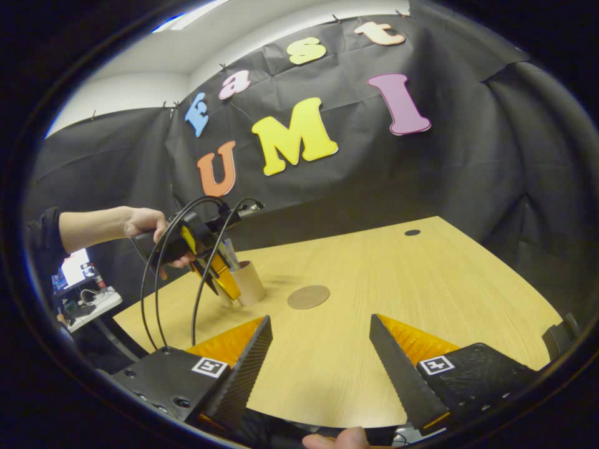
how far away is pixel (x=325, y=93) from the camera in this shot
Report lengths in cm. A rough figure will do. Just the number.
66

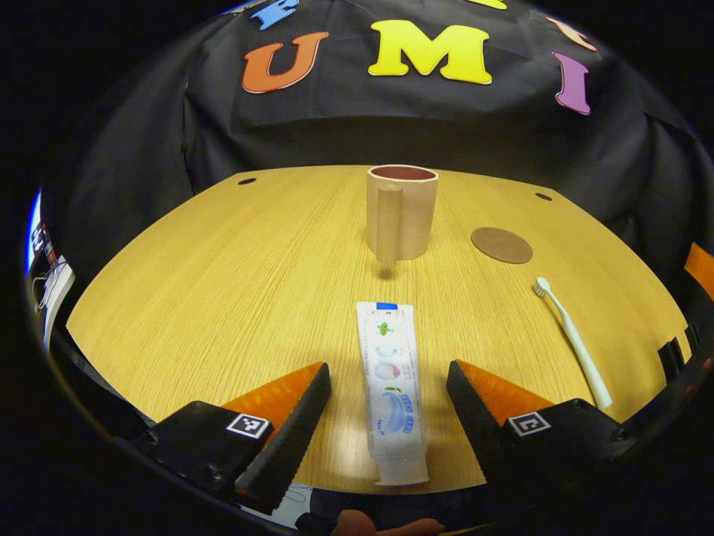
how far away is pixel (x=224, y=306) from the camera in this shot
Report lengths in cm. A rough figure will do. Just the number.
20

